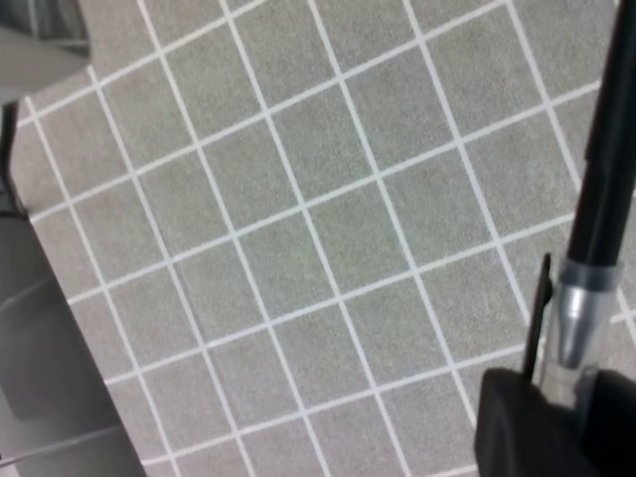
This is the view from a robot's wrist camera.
1. How far away does the point at <176, 242> sit from the point where this was shot?
Approx. 31.0 centimetres.
2. Would you say the point at <49, 343> or the point at <164, 404> is farther from the camera?
The point at <49, 343>.
3. Can you tell if the point at <549, 193> is closer to the camera than the point at <235, 302>? Return a boolean.
True
4. Estimate the camera's range to the point at <179, 48>.
Approx. 29.5 centimetres.
